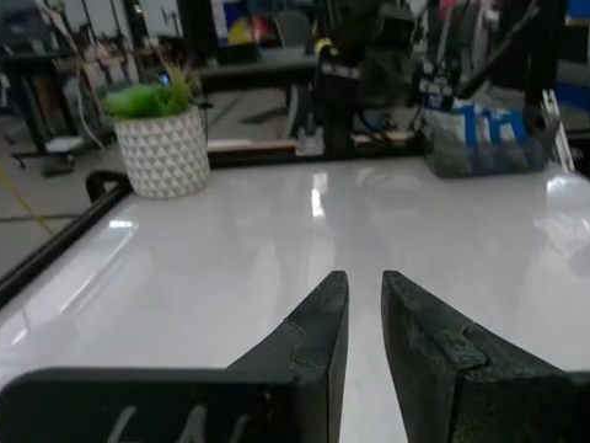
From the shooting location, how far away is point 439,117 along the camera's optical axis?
608mm

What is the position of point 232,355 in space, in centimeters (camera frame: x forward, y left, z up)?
(33.1, 5.0, -11.0)

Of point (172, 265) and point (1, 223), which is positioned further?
point (1, 223)

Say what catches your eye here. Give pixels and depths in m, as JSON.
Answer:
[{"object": "narrow slit", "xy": [361, 302], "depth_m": 0.372}]

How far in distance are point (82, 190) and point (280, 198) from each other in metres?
3.247

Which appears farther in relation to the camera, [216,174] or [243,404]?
[216,174]

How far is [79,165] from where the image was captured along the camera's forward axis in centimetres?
404.0

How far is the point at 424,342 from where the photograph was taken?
6.9 cm

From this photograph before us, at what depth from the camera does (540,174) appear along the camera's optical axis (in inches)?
23.44

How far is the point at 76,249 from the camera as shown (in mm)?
538

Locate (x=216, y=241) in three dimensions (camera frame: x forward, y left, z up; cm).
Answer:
(51.5, 9.7, -2.6)

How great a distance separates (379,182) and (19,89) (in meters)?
4.386

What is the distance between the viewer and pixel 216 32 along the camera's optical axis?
4.096ft

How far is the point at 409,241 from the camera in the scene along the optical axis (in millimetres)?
461

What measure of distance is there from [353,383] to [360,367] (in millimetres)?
16

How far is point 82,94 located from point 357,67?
4.681m

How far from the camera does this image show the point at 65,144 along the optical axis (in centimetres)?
421.0

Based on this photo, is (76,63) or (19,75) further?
(76,63)
